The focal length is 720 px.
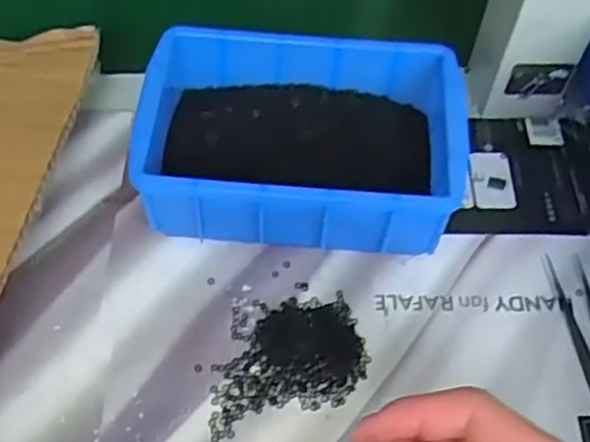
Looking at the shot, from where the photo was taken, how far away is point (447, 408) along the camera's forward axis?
23.9cm

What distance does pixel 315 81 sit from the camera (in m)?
0.37

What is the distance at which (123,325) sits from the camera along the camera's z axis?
323 millimetres

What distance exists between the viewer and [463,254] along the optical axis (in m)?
0.35

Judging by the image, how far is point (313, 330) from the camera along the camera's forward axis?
0.32 m

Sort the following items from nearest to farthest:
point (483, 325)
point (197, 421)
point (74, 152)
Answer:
point (197, 421) → point (483, 325) → point (74, 152)

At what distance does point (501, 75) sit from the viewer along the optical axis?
36.6cm

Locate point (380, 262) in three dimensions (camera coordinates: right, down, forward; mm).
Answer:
(41, 20, 343)

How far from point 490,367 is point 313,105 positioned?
15.3 centimetres

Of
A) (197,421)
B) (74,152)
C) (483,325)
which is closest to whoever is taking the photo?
(197,421)

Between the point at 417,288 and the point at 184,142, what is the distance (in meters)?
0.13

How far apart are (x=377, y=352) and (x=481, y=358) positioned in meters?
0.05

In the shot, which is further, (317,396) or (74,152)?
(74,152)

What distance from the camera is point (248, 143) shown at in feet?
1.14

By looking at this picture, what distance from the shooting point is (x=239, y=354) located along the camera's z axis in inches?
12.45

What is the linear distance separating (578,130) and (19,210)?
0.943 feet

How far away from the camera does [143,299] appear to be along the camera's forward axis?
13.01 inches

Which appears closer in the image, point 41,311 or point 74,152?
point 41,311

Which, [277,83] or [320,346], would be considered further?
[277,83]

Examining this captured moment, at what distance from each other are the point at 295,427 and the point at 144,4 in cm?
74.5

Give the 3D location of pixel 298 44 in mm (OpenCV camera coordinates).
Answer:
(2, -87, 352)

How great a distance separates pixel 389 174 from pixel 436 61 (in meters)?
0.06

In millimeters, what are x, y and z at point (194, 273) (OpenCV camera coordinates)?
(-48, 25, 338)
